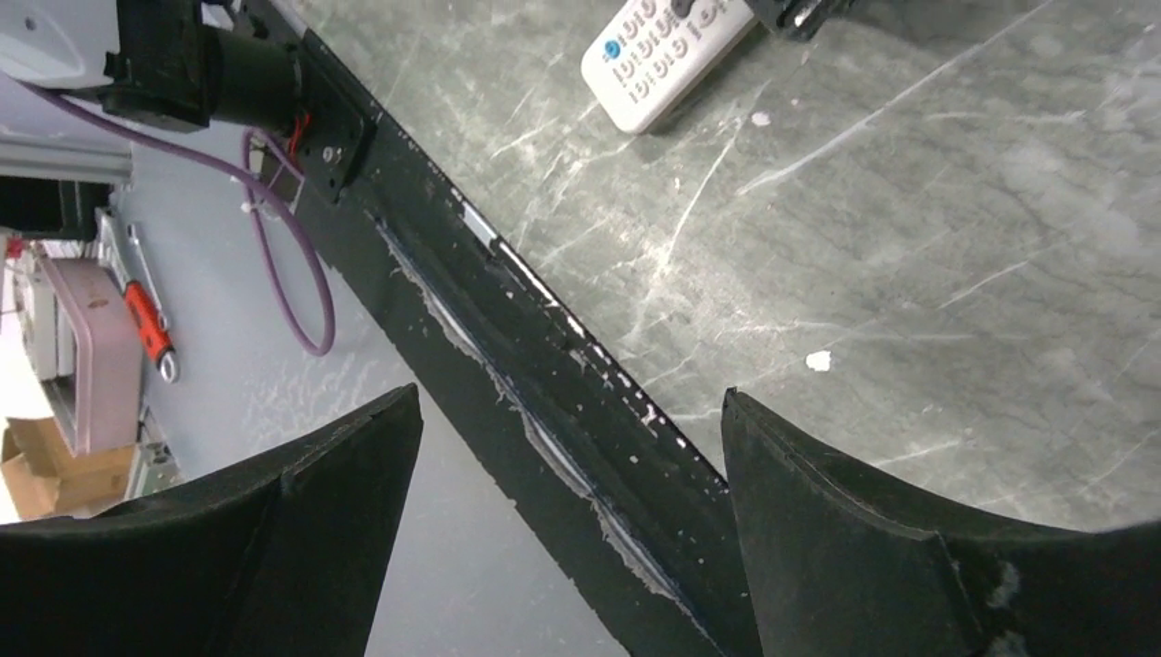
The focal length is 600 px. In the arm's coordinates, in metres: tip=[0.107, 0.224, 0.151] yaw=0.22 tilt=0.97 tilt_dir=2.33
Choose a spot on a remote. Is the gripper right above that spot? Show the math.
Remote: at (651, 55)
Where the gripper would land: (771, 345)
Gap right in the image ≈ -0.047 m
Gap up in the image ≈ 0.126 m
Image right, in the arm's axes = (cos(yaw), sin(yaw)) = (cos(0.22), sin(0.22)) = (0.976, 0.218)
Image up, in the arm's axes = (-sin(yaw), cos(yaw)) = (-0.218, 0.976)
Move = gap right × image right + gap up × image up = -0.047 × (0.976, 0.218) + 0.126 × (-0.218, 0.976) = (-0.073, 0.113) m
Target = tip + move = (0.107, 0.224) + (-0.073, 0.113) = (0.034, 0.337) m
Length of the move = √((-0.073)² + 0.113²) = 0.135 m
Lined up (within 0.02 m)? 0.135 ≥ 0.02, so no
